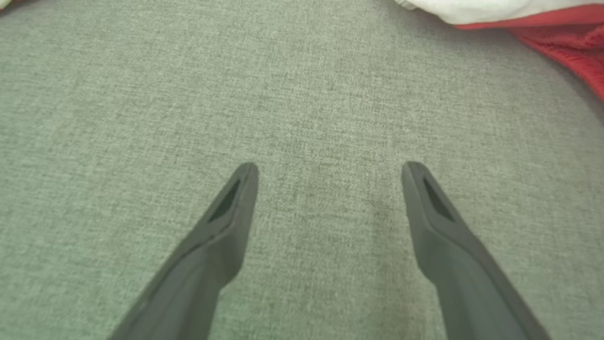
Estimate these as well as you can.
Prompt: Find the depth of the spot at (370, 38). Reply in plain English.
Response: 18 centimeters or so.

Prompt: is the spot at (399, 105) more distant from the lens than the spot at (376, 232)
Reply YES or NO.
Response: YES

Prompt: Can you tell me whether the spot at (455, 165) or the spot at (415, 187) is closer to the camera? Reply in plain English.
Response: I'd say the spot at (415, 187).

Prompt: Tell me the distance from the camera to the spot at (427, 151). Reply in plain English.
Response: About 14 centimeters.

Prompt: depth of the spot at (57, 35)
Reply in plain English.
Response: That's 17 centimeters.

